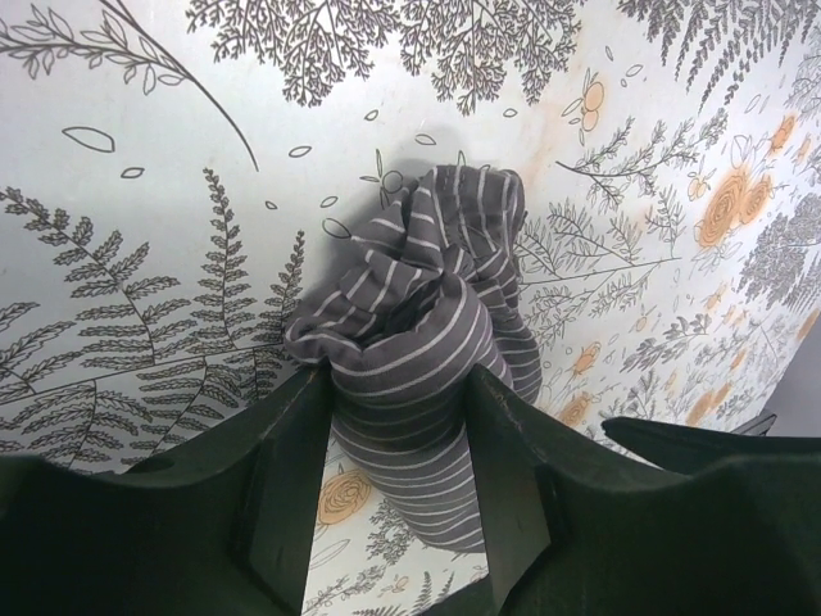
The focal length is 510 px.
Tell the distance of the fingers tips to the cloth at (426, 311). Use a full sentence.
From the end effector fingertips to the cloth at (426, 311) it is 2.4 centimeters.
